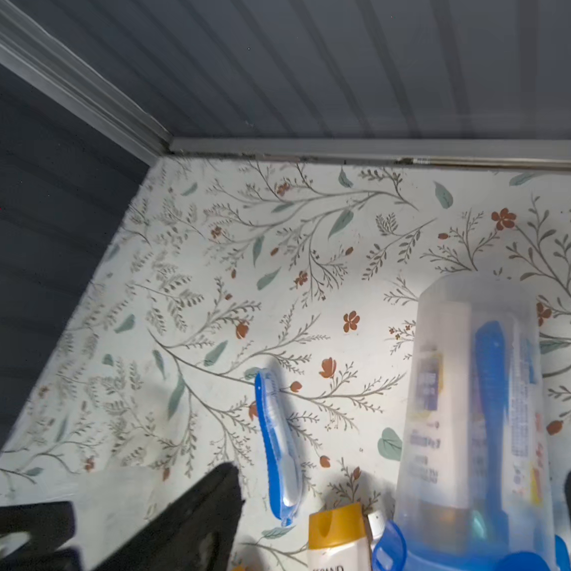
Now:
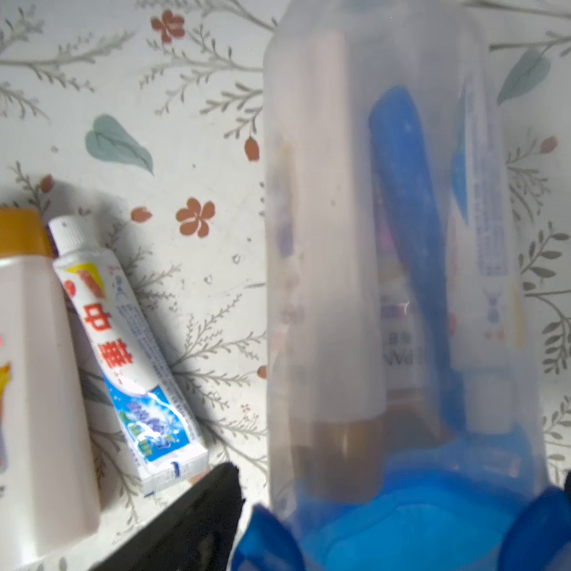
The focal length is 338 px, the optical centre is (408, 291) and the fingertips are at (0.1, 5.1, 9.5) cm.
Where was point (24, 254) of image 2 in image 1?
[357, 538]
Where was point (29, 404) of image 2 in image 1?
out of view
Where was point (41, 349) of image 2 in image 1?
out of view
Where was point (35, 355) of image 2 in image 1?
out of view
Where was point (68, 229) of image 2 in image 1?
[378, 520]
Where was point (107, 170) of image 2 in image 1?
[389, 465]
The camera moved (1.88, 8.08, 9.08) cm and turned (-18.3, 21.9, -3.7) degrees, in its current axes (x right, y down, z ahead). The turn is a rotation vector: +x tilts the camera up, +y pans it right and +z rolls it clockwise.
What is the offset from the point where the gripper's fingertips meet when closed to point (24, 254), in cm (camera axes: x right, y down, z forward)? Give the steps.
In image 1: (357, 538)
Lens distortion: small
With the camera's turn undone = (357, 538) rotated by (18.3, -21.9, 3.7) degrees = (217, 413)
Shift in x = 217 − 24 = 193 px
Pixels from centre = 217 − 408 = -191 px
Depth = (focal length × move right − pixels from centre × move ahead) / shift = (338 × 1.88 − (-191) × 9.08) / 193 = (635.44 − (-1734.28)) / 193 = 2369.72 / 193 = 12.3 cm
Right of the camera = (x − centre x) × depth / focal length = (24 − 408) × 12.3 / 338 = -14.0 cm
Down from the camera = (y − centre y) × depth / focal length = (254 − 291) × 12.3 / 338 = -1.3 cm
Offset = (right, down, depth) − fingertips = (-14.0, -1.3, 12.3) − (0.1, 5.1, 9.5) = (-14.1, -6.4, 2.8) cm
If I closed now, would that point be between the fingertips? no
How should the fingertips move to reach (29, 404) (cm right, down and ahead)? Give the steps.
In image 1: out of view, so can't triangulate
Depth by eye ≈ 11.4 cm
Right of the camera ≈ -12.8 cm
Down from the camera ≈ 3.6 cm
Offset = (right, down, depth) − fingertips = (-12.8, 3.6, 11.4) − (0.1, 5.1, 9.5) = (-12.9, -1.5, 1.9) cm
If I closed now, would that point be between the fingertips? no
